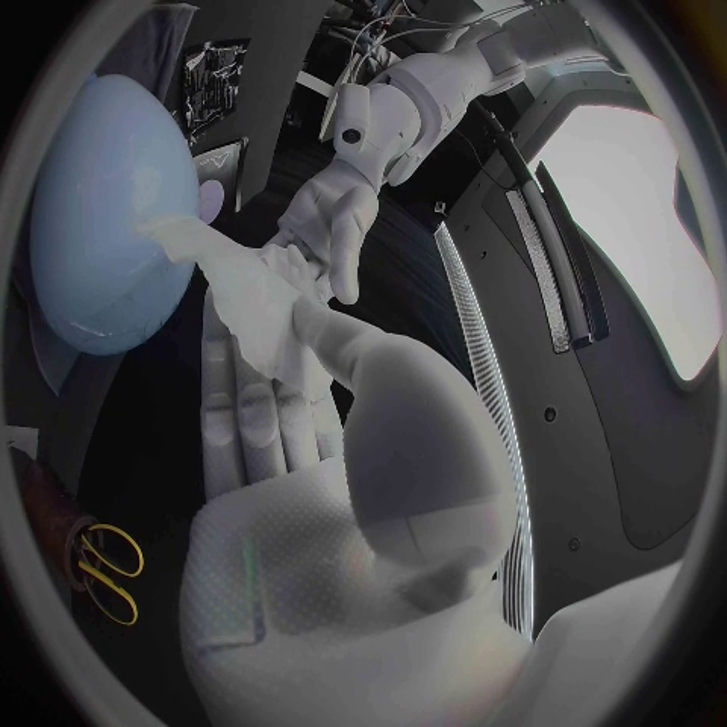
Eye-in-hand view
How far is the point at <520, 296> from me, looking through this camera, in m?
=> 1.234 m
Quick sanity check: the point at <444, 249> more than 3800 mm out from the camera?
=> no
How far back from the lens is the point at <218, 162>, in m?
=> 0.265 m
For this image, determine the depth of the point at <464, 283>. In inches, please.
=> 72.8 in
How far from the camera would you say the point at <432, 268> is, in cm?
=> 192.3 cm
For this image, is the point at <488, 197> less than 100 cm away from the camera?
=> no
